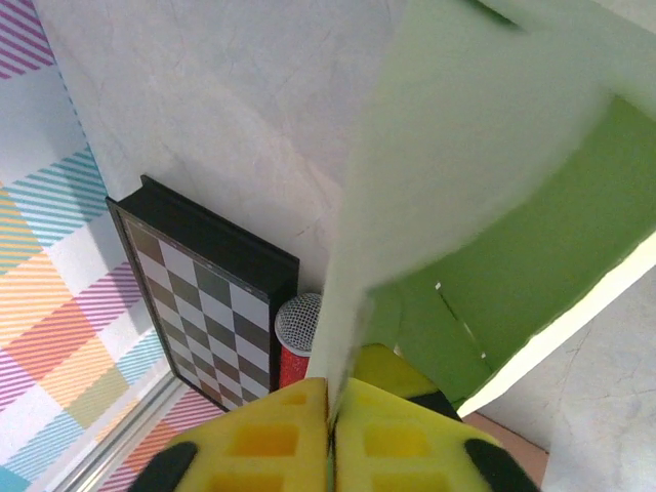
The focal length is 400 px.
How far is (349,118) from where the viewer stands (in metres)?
0.221

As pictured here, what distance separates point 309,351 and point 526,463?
18.2cm

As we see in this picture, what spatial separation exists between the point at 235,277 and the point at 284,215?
0.063m

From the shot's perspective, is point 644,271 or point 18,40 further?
point 18,40

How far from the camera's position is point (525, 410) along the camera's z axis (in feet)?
0.953

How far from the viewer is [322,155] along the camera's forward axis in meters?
0.247

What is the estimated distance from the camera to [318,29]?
19.9cm

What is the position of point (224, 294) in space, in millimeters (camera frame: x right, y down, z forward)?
(-84, 40, 344)

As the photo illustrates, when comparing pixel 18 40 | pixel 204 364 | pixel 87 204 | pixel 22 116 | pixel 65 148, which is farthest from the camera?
pixel 204 364

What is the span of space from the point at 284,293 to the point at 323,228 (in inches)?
2.86

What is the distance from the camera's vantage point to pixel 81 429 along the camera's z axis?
62.9cm

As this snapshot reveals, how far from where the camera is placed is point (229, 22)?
0.224 m

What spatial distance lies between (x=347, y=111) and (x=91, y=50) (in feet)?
0.737

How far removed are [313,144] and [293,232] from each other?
0.083 meters

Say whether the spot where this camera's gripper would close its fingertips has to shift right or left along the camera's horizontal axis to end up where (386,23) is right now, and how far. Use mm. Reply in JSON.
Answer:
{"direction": "right", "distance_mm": 27}

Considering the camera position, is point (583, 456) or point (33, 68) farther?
point (33, 68)

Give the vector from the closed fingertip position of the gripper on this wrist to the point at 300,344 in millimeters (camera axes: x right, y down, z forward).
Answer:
(-19, 40, 216)

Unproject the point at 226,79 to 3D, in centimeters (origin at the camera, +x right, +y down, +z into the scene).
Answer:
(-6.1, -10.5, 25.2)

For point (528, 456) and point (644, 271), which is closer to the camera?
point (644, 271)

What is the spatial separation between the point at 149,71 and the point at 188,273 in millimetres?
165

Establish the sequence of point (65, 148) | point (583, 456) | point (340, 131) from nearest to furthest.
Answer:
point (340, 131)
point (583, 456)
point (65, 148)

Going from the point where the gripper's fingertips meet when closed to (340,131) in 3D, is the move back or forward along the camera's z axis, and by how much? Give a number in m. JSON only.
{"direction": "forward", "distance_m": 0.137}

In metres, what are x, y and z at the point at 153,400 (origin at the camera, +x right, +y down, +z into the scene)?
(-0.319, 0.286, 0.750)

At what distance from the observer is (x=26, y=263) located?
0.426 meters

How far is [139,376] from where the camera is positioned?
2.308 ft

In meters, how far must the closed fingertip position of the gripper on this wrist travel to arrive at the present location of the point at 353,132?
0.166

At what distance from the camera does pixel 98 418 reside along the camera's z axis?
0.656 metres
